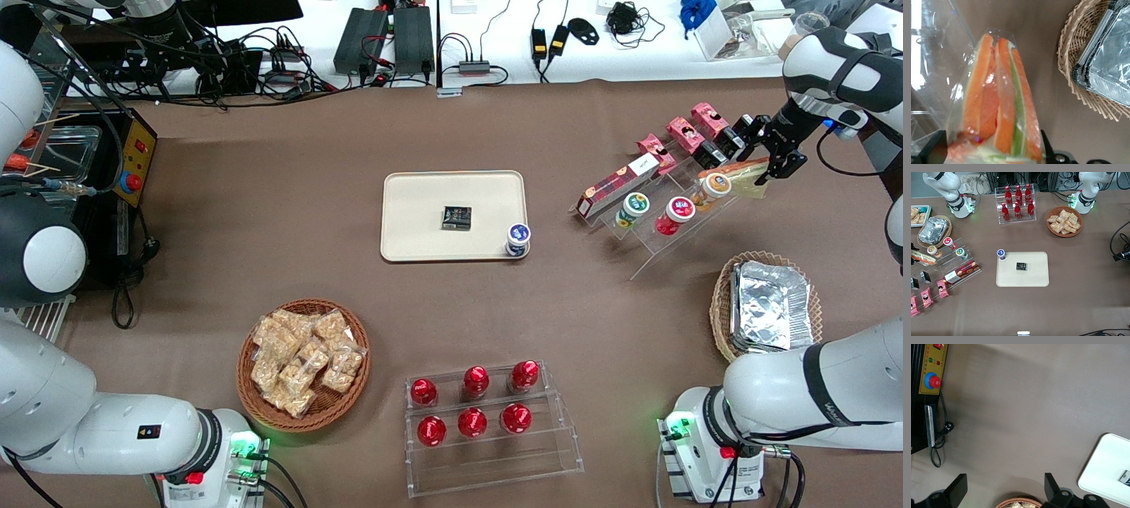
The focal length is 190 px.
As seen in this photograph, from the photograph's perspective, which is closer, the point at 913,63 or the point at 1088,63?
the point at 913,63

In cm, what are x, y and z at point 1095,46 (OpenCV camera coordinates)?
(11.7, -5.6, 30.8)

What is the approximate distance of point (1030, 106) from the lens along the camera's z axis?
0.133m

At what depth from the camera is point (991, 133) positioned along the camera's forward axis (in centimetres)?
11.4

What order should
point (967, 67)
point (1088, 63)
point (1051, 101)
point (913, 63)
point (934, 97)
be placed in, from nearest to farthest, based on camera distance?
point (967, 67)
point (913, 63)
point (934, 97)
point (1088, 63)
point (1051, 101)

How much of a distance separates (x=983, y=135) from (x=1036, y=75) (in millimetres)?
282

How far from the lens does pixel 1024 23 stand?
1.119 feet

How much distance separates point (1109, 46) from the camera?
0.347 metres

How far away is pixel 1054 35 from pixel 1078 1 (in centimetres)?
7.3

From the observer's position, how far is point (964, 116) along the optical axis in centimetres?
11.3

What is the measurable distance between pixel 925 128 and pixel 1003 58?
0.909ft

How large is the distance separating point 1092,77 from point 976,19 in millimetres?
223

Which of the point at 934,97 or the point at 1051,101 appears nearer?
the point at 934,97

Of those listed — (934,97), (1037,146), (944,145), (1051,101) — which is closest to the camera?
(1037,146)

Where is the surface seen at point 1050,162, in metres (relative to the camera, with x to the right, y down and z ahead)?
(0.015, 0.041, 0.102)

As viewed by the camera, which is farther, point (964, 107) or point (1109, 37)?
point (1109, 37)

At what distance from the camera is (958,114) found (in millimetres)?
122

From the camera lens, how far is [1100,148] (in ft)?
1.656

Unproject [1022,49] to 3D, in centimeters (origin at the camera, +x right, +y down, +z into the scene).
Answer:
(0.3, -6.1, 35.8)

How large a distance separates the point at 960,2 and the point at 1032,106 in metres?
0.246

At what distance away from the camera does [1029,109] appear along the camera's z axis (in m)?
0.130

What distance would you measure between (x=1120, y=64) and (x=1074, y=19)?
12.3cm

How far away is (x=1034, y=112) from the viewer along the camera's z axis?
13.2 centimetres
